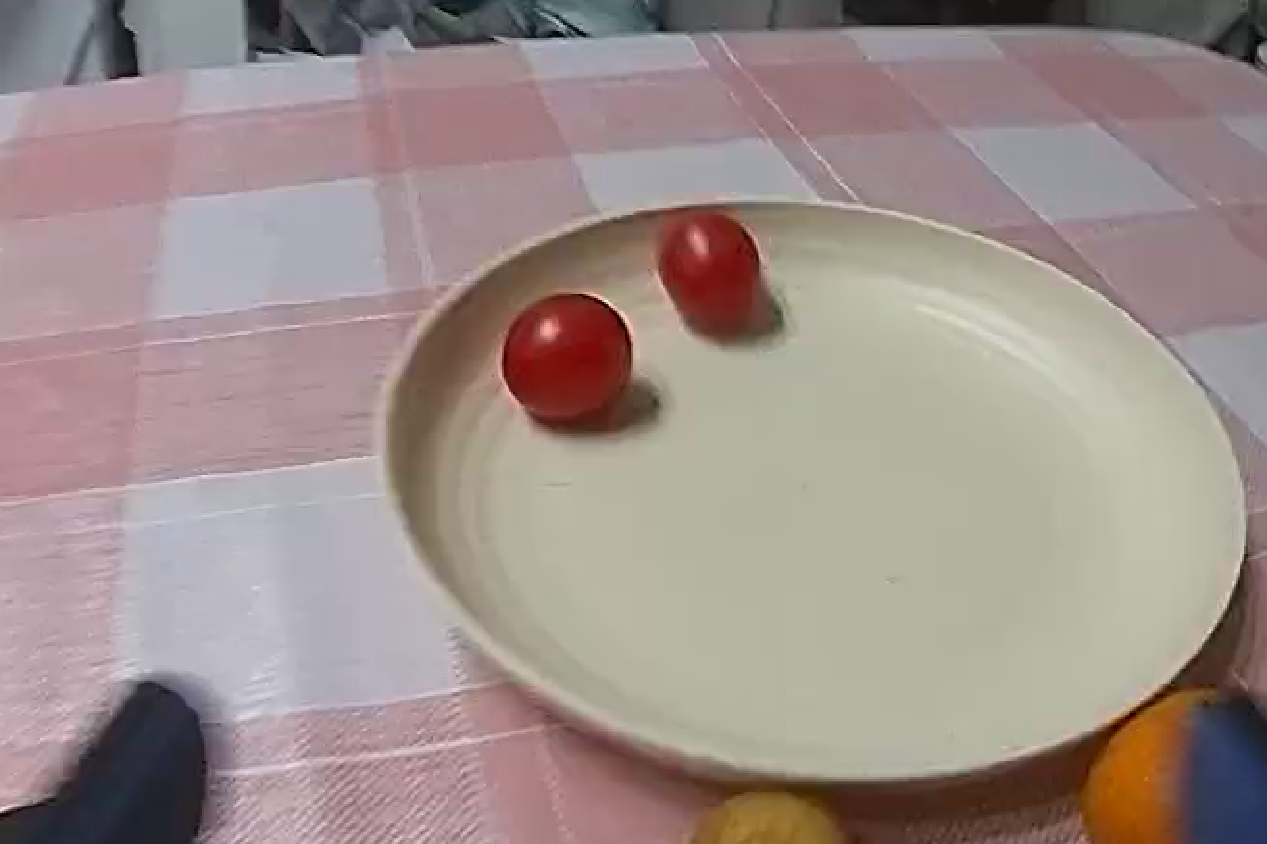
Q: Which way must the bare cream plate located at (912, 529) move to reach the red tomato located at (570, 348), left or right? Return JSON.
A: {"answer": "left"}
Q: Is the red tomato located at (570, 348) too wide relative to a 20 millimeters gripper opening? Return JSON.
A: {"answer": true}
Q: Vertical direction only, in the image: which way is the red tomato located at (570, 348) from the bare cream plate located at (912, 529), up or down? Return JSON.
A: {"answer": "up"}
